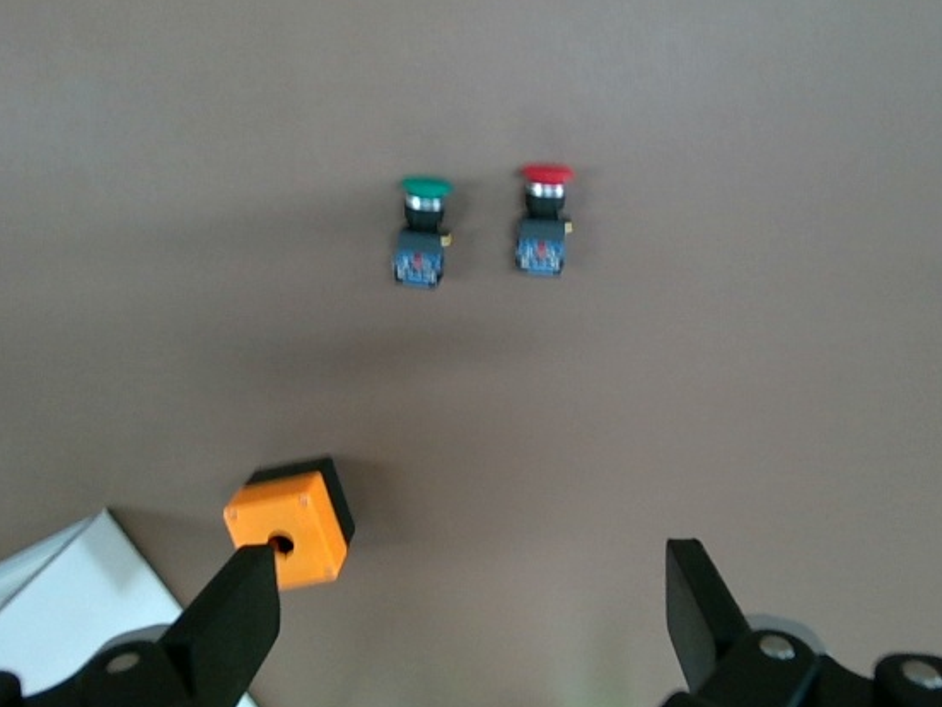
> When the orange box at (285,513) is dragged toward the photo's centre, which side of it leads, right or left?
right
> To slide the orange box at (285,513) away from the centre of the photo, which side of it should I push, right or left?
right
